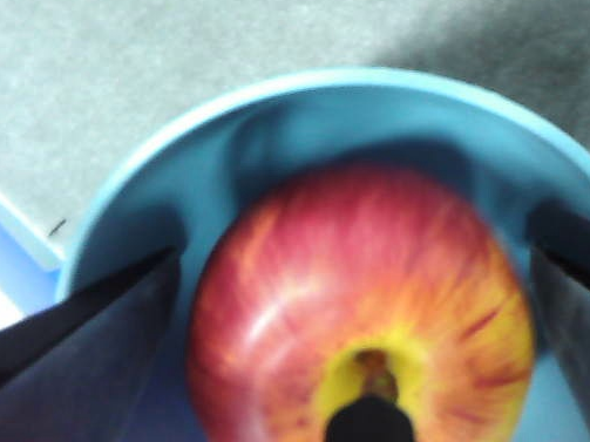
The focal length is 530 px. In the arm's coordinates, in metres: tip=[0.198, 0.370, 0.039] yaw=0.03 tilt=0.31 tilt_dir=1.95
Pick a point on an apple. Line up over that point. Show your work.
Apple: at (361, 280)
Spot straight below the gripper: (361, 261)
Offset right in the picture ≈ 0.004 m
Offset up in the picture ≈ 0.009 m (measured parallel to the ground, though from here the point appears below the landing spot)
Picture right, in the arm's axes = (cos(yaw), sin(yaw)) = (cos(0.03), sin(0.03)) = (1.000, 0.030)
Picture up, in the arm's axes = (-sin(yaw), cos(yaw)) = (-0.030, 1.000)
Move = offset right · picture right + offset up · picture up = 0.004 · (1.000, 0.030) + 0.009 · (-0.030, 1.000) = (0.004, 0.009) m
Target = tip + move = (0.198, 0.370) + (0.004, 0.009) = (0.202, 0.379) m
Distance to move = √(0.004² + 0.009²) = 0.010 m
Already lined up (within 0.02 m)? 0.010 < 0.02, so yes
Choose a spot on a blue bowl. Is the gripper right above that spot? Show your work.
Blue bowl: at (184, 184)
Spot straight below the gripper: (361, 261)
Offset right in the picture ≈ -0.039 m
Offset up in the picture ≈ 0.020 m
Picture right, in the arm's axes = (cos(yaw), sin(yaw)) = (cos(0.03), sin(0.03)) = (1.000, 0.030)
Picture up, in the arm's axes = (-sin(yaw), cos(yaw)) = (-0.030, 1.000)
Move = offset right · picture right + offset up · picture up = -0.039 · (1.000, 0.030) + 0.020 · (-0.030, 1.000) = (-0.040, 0.019) m
Target = tip + move = (0.198, 0.370) + (-0.040, 0.019) = (0.158, 0.389) m
Distance to move = √((-0.040)² + 0.019²) = 0.044 m
Lined up (within 0.02 m)? 0.044 ≥ 0.02, so no
